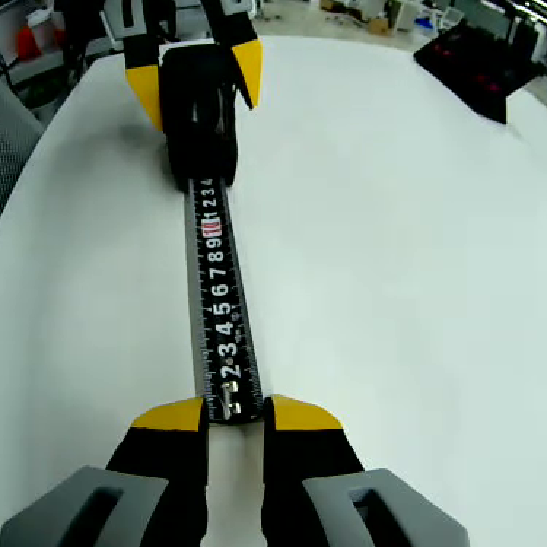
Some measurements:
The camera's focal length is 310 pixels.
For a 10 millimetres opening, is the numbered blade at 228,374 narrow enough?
No.
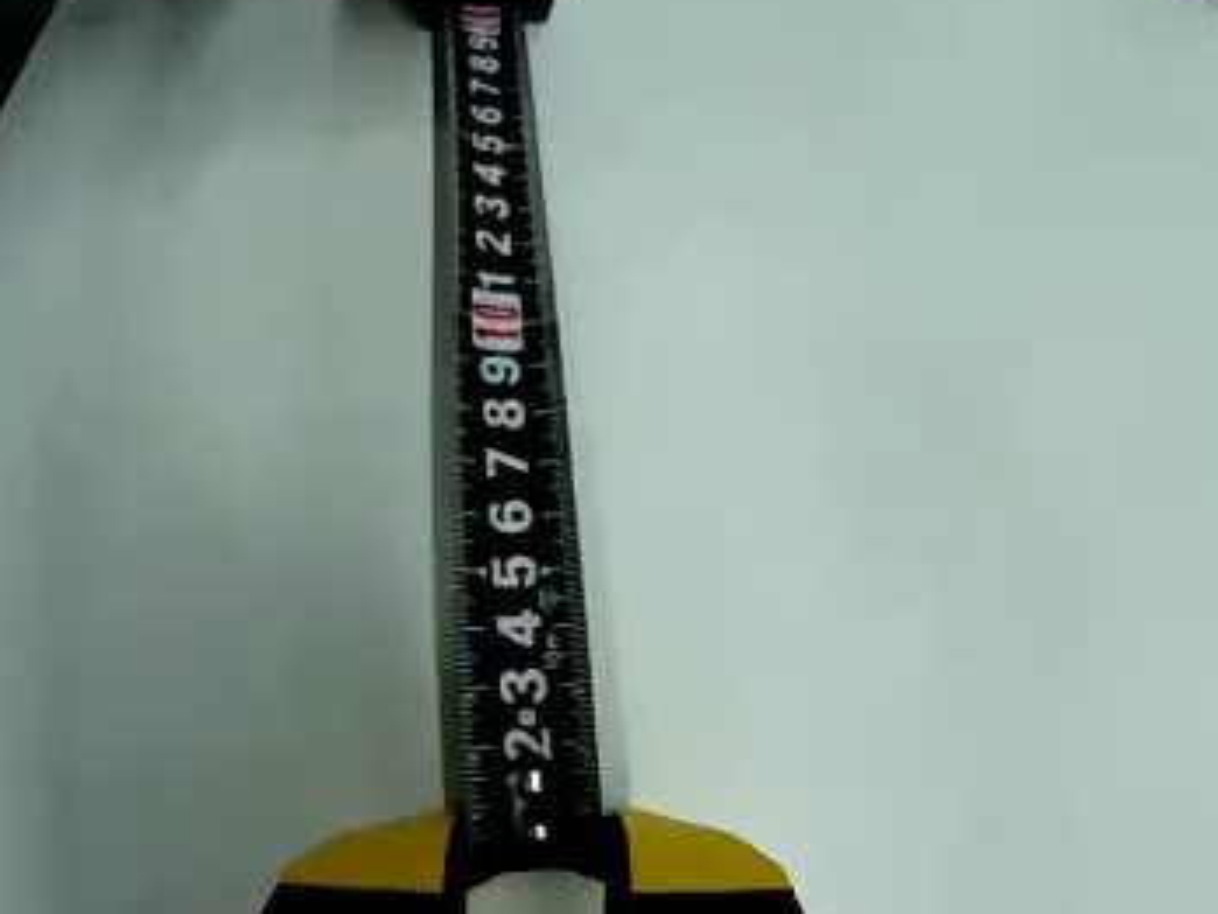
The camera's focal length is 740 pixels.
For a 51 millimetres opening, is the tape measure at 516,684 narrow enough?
Yes.
